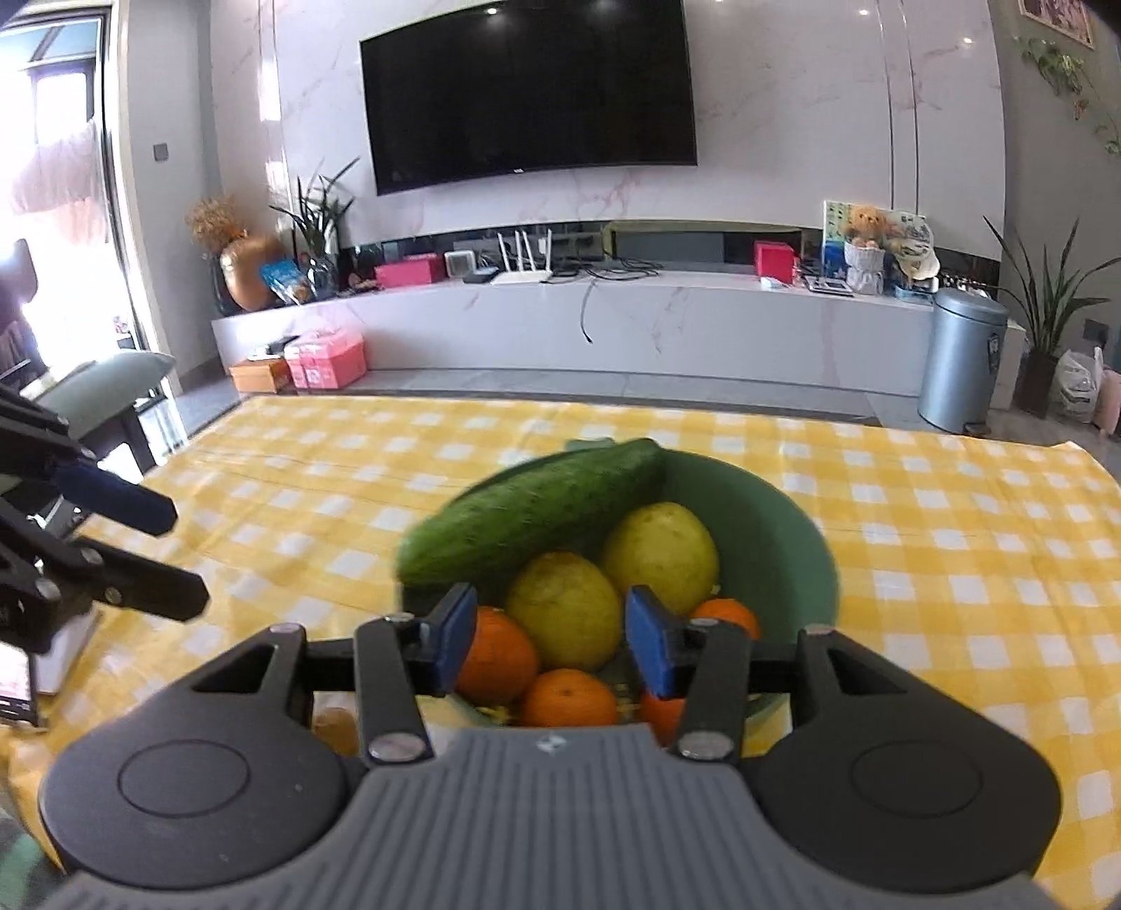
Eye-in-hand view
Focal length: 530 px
Question: Which way should the wrist camera pan, left or right, to bring the green bowl near (776, 563) to the middle of the image?
Answer: right

Question: Say the green bowl near (776, 563) is blown leftward. Does it drift toward the edge or the middle of the image?
Answer: the middle

